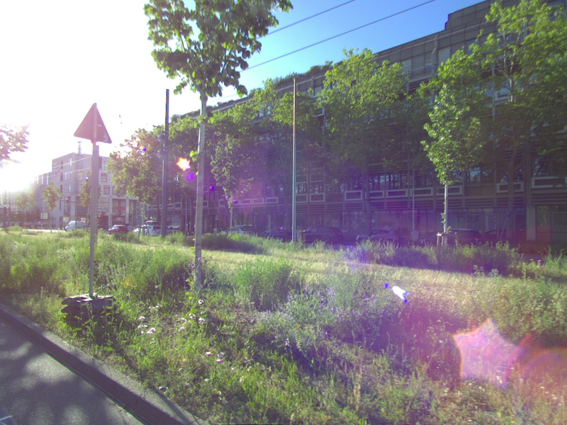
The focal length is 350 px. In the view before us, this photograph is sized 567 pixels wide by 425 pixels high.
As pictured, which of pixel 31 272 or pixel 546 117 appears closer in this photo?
pixel 31 272

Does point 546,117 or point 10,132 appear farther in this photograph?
point 546,117

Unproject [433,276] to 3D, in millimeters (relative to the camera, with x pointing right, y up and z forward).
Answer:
(3676, -1527, 9035)

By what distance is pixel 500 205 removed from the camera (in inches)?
1297

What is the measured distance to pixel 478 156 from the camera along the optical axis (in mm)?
12806

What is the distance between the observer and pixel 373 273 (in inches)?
368

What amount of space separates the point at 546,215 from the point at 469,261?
80.0ft

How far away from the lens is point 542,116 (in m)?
22.2

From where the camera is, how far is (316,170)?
44766 millimetres

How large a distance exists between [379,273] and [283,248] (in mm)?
8945

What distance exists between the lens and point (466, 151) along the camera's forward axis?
12.2 meters

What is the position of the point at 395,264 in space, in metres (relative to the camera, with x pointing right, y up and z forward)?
(3.68, -1.66, 12.04)

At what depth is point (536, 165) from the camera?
30.4 metres

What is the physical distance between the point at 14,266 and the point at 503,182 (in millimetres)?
36067

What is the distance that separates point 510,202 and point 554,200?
3.33 metres

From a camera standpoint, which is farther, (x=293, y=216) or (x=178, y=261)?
(x=293, y=216)

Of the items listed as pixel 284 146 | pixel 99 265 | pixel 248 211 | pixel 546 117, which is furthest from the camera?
pixel 248 211

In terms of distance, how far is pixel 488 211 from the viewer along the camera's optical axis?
34.9 metres

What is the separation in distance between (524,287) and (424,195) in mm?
31038

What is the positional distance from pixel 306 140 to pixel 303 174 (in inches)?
406

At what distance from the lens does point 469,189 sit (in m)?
35.2

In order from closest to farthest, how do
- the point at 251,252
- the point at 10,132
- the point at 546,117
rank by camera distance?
the point at 10,132
the point at 251,252
the point at 546,117

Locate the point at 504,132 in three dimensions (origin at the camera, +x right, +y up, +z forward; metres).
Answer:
(13.56, 4.81, 22.95)
